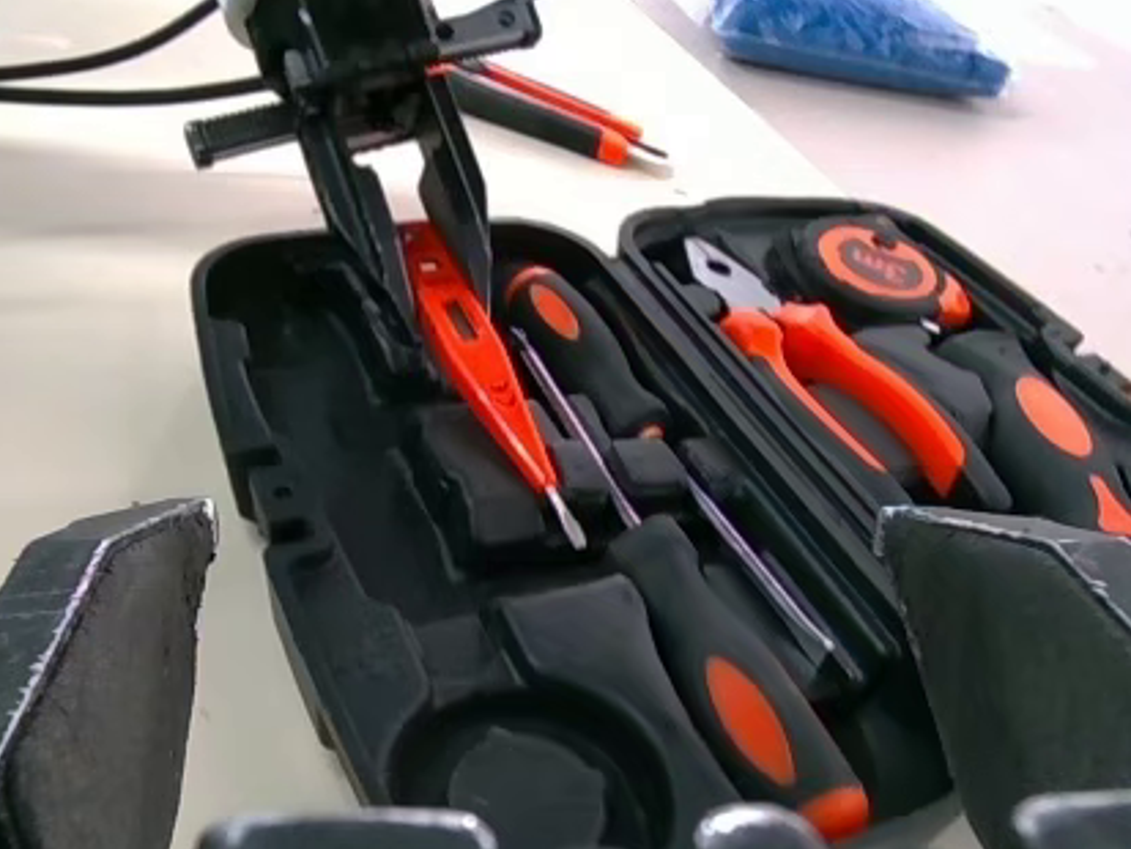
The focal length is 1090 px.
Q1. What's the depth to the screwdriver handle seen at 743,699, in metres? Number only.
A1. 0.238

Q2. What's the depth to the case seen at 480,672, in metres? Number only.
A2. 0.242

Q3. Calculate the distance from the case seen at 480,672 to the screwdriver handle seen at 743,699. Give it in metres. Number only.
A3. 0.058

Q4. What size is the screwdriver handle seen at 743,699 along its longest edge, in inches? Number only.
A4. 3.5

